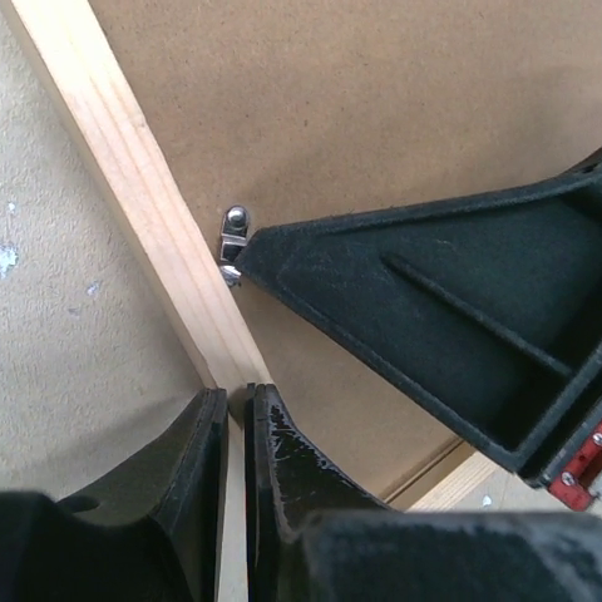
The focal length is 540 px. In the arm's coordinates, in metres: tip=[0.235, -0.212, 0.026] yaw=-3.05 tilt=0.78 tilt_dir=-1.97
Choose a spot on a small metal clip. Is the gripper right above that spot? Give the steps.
Small metal clip: at (235, 220)
Where the gripper would land: (217, 379)
Offset right in the picture ≈ 0.002 m
Offset up in the picture ≈ 0.048 m
Picture right, in the arm's axes = (cos(yaw), sin(yaw)) = (cos(-3.05), sin(-3.05)) = (-0.996, -0.091)
Picture up, in the arm's axes = (-sin(yaw), cos(yaw)) = (0.091, -0.996)
Move = offset right * picture right + offset up * picture up = 0.002 * (-0.996, -0.091) + 0.048 * (0.091, -0.996) = (0.002, -0.048) m
Goal = tip + move = (0.235, -0.212) + (0.002, -0.048) = (0.237, -0.260) m
Length of the move = sqrt(0.002^2 + (-0.048)^2) = 0.048 m
Lined up (within 0.02 m)? 0.048 >= 0.02, so no
